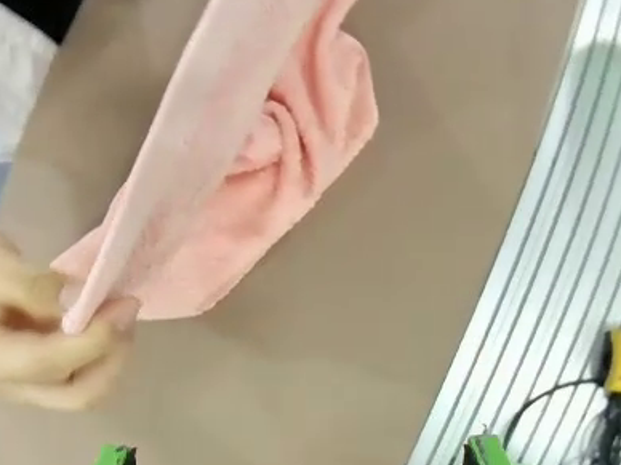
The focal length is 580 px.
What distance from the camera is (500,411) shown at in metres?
0.739

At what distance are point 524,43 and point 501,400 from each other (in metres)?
0.465

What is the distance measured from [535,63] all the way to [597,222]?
0.254 meters

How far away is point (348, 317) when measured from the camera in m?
0.634

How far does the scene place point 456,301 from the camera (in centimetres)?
62.4

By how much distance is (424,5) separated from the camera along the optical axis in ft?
2.126

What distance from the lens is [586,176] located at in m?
0.747

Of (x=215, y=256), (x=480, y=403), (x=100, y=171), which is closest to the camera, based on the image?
(x=215, y=256)

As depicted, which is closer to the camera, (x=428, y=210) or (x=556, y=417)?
(x=428, y=210)

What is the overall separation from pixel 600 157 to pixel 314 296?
1.497 feet

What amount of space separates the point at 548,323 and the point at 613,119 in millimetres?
310

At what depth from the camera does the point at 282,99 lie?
599 mm

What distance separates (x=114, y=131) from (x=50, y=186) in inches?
4.27

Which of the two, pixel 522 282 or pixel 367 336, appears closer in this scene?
pixel 367 336

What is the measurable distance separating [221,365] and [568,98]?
0.592m

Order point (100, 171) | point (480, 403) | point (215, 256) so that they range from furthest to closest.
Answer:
point (480, 403) > point (100, 171) > point (215, 256)

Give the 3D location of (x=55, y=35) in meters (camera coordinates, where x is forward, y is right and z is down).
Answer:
(0.685, -0.331, -0.265)

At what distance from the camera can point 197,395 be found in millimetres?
644

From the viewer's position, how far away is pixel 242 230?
0.589m

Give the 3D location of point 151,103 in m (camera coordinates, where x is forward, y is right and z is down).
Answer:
(0.675, -0.191, -0.159)

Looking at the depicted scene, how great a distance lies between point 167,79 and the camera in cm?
67.4

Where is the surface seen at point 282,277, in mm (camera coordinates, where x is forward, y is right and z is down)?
(644, -31, 50)
